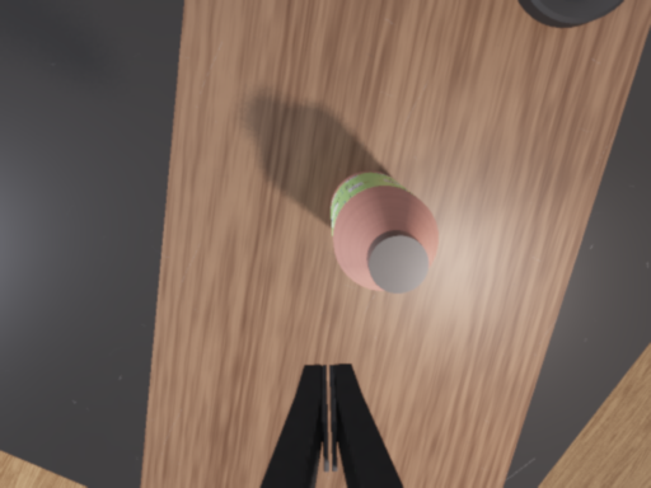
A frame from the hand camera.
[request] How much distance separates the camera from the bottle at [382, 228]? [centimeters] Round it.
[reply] Approx. 25 centimeters.
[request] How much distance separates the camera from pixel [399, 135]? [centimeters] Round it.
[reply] Approx. 37 centimeters.
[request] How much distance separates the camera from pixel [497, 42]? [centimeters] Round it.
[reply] Approx. 36 centimeters.
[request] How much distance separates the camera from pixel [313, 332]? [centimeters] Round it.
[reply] Approx. 41 centimeters.
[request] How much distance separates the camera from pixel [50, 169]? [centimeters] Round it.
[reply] Approx. 38 centimeters.
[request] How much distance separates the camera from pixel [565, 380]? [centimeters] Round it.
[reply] Approx. 43 centimeters.
